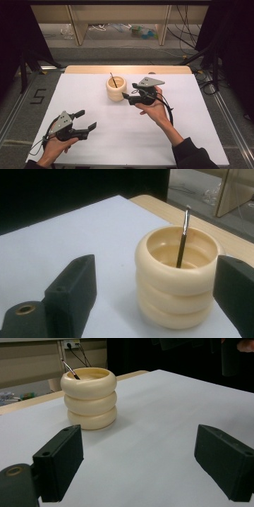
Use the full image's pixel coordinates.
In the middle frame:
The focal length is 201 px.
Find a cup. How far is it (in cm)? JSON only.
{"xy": [177, 282], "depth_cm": 19.4}
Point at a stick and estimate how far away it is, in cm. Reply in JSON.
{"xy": [181, 240], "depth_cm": 25.0}
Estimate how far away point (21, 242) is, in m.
0.40
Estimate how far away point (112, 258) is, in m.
0.36
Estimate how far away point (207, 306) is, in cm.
23.2
